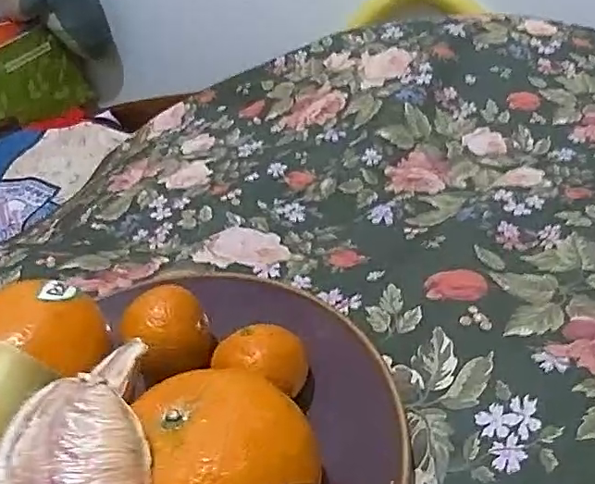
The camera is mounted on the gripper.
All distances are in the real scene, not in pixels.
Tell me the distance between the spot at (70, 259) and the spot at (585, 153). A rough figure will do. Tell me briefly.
approx 14 inches
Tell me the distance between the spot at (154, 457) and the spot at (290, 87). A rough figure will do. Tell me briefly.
approx 18 inches
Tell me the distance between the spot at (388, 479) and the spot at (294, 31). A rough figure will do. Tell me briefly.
approx 56 inches
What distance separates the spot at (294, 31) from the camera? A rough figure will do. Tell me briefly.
56 inches from the camera.
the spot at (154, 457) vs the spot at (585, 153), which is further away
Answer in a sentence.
That would be the spot at (585, 153).
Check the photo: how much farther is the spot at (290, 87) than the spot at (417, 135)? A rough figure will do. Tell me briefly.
Looks like 5 inches.
